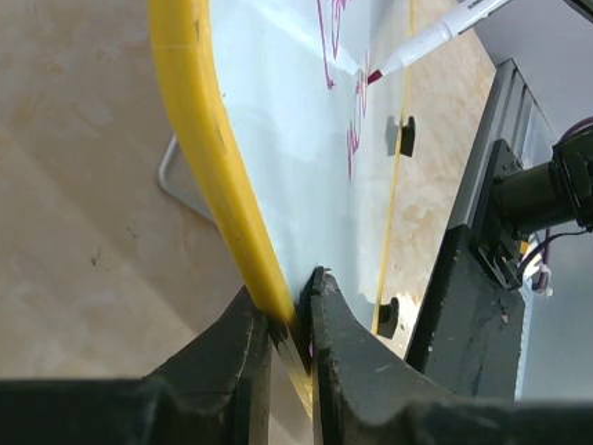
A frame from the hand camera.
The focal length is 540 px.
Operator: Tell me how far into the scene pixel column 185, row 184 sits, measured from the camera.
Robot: approximately 27.1 centimetres
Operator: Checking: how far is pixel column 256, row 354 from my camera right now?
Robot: approximately 9.3 centimetres
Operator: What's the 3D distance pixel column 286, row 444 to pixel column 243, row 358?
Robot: approximately 20.6 centimetres
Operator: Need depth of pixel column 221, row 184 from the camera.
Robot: approximately 8.0 centimetres
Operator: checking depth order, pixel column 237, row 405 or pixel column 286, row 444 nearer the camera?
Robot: pixel column 237, row 405
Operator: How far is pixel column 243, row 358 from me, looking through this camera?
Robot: approximately 8.9 centimetres
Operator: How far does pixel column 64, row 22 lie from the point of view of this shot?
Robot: approximately 24.6 centimetres
